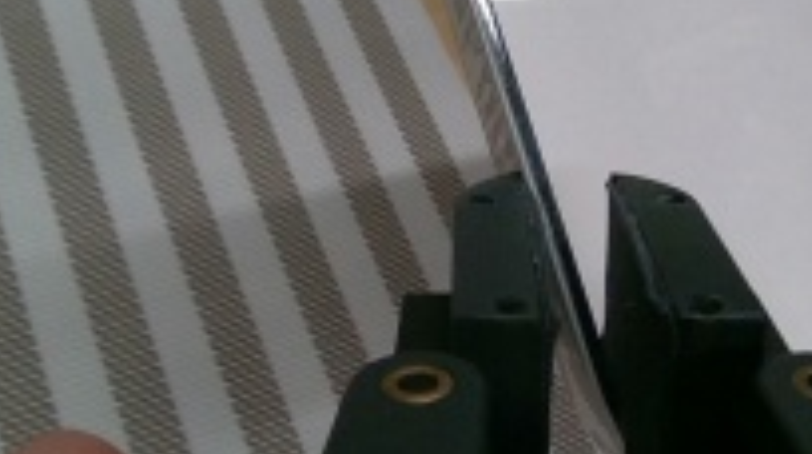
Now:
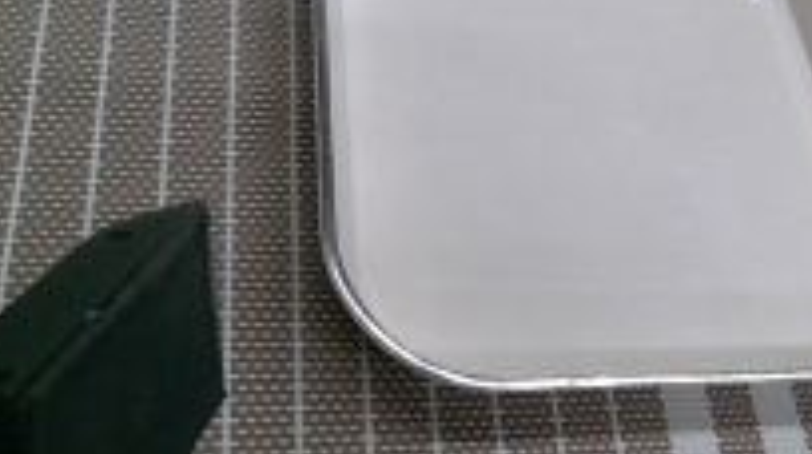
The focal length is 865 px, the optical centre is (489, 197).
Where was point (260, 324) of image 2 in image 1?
out of view
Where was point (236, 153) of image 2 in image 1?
out of view
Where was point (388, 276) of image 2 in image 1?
out of view
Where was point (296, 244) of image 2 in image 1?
out of view
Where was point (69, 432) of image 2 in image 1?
on the gripper
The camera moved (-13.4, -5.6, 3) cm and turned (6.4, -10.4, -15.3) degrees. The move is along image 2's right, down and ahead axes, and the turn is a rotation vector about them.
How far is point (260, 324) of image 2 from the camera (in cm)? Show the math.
Same point in image 1: out of view, so can't triangulate
Estimated depth: about 16.4 cm
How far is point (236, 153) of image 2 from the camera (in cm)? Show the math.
Same point in image 1: out of view, so can't triangulate
Estimated depth: about 17.9 cm
